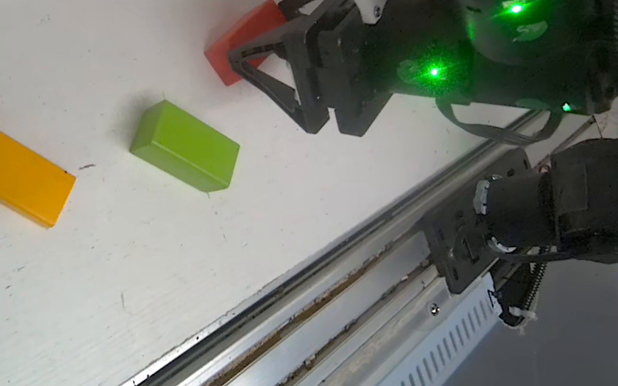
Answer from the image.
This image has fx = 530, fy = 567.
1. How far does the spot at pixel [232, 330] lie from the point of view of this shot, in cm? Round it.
It's about 37 cm away.
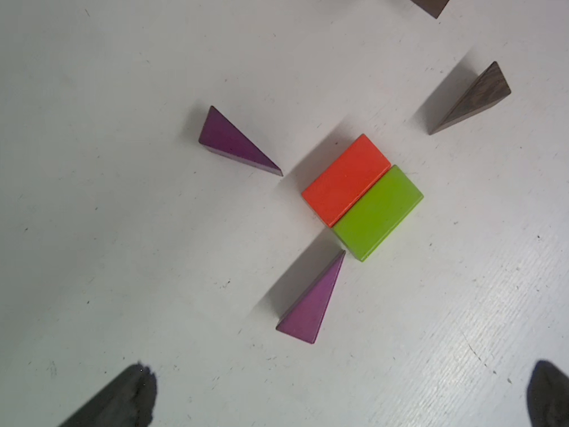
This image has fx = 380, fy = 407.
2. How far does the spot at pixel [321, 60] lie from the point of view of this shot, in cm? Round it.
It's about 29 cm away.
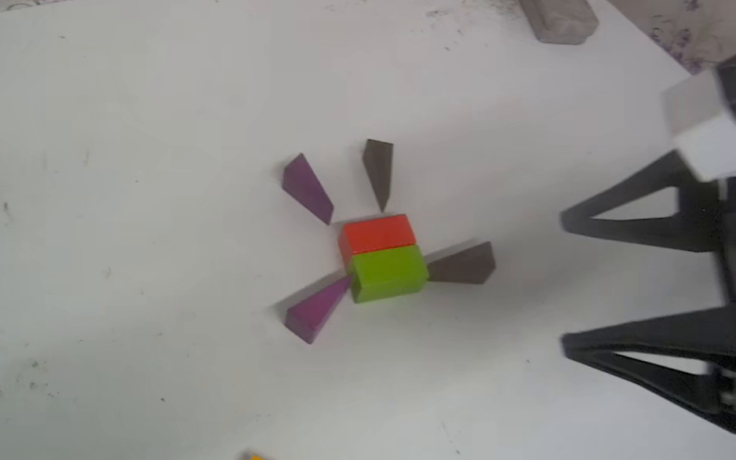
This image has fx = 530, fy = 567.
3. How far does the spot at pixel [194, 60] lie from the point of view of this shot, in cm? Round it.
It's about 56 cm away.
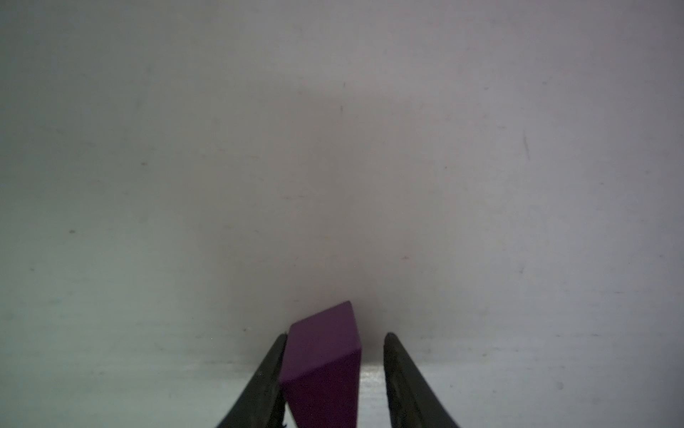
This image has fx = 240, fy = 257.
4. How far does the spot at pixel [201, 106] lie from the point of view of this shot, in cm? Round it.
It's about 9 cm away.
